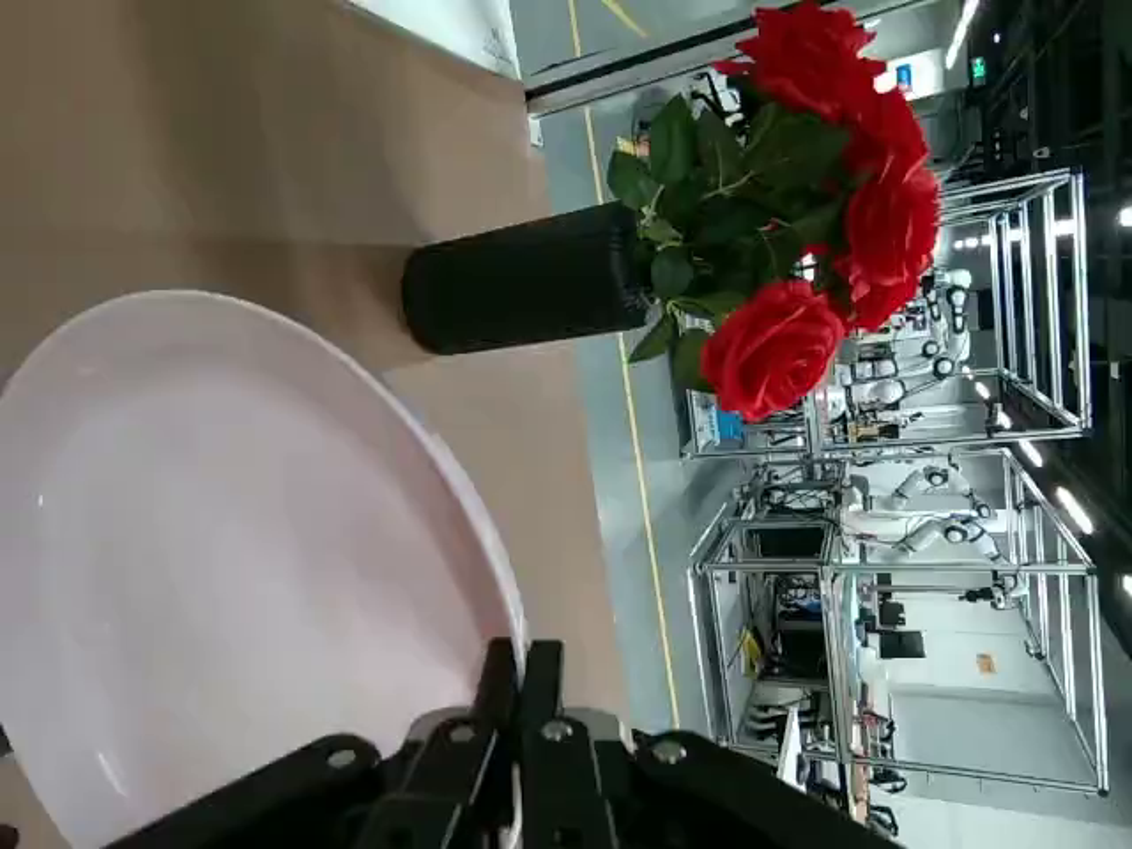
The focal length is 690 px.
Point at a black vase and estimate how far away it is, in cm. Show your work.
Position in the image: (552, 278)
Opposite edges: (511, 227), (536, 341)
Apparent size = sqrt((536 - 511)^2 + (341 - 227)^2) = 117 px
True size ≈ 8.9 cm
Distance = focal length * true size / apparent size = 690 * 8.9 / 117 = 52.5 cm
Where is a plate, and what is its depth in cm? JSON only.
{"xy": [253, 566], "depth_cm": 18.8}
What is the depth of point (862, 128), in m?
0.41
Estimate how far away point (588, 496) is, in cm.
85.6
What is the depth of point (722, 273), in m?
0.49
